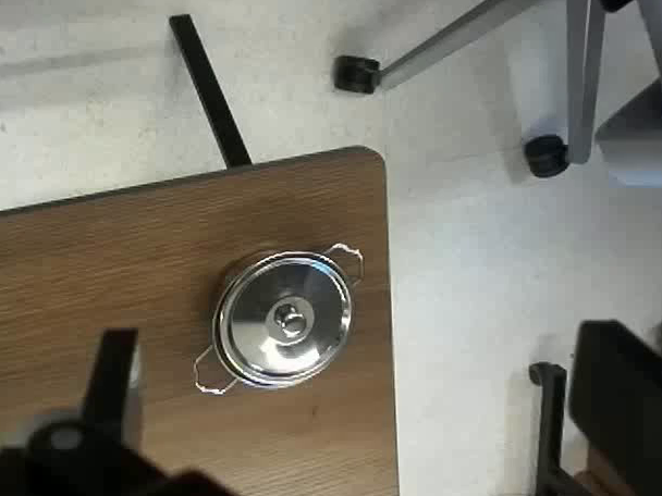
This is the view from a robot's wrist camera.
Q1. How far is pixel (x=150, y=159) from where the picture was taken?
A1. Roughly 1.149 m.

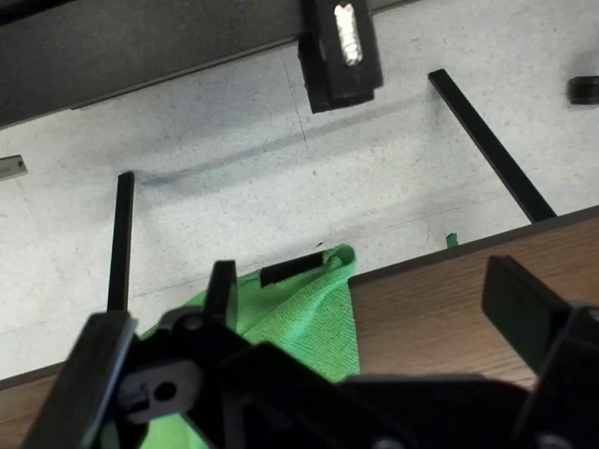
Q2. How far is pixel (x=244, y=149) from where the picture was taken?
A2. Roughly 0.896 m.

